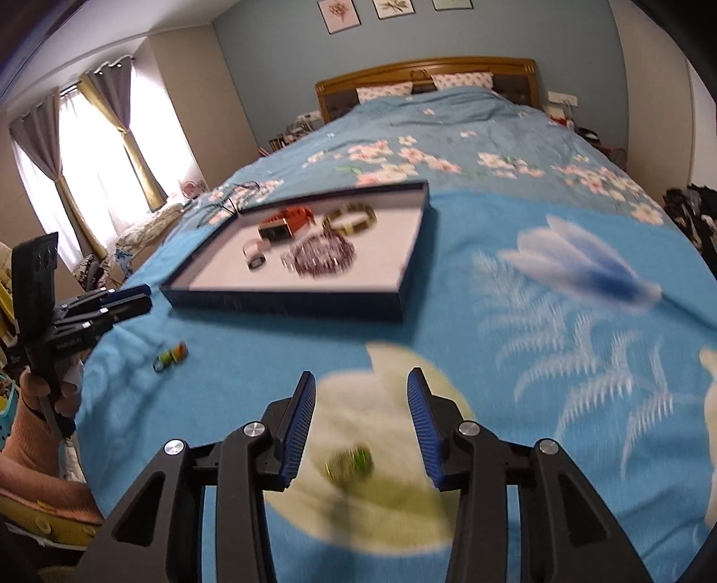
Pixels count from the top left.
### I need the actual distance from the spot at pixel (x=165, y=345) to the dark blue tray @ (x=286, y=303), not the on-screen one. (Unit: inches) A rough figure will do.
The distance is about 6 inches.

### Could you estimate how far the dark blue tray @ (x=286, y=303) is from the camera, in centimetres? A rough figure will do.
It's about 20 centimetres away.

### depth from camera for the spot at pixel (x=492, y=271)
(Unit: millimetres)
Maybe 196 millimetres.

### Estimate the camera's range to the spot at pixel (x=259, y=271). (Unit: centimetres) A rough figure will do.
Somewhere near 28 centimetres.

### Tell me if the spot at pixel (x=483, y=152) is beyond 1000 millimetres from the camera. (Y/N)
N

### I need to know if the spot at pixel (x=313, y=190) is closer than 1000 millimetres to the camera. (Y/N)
Y

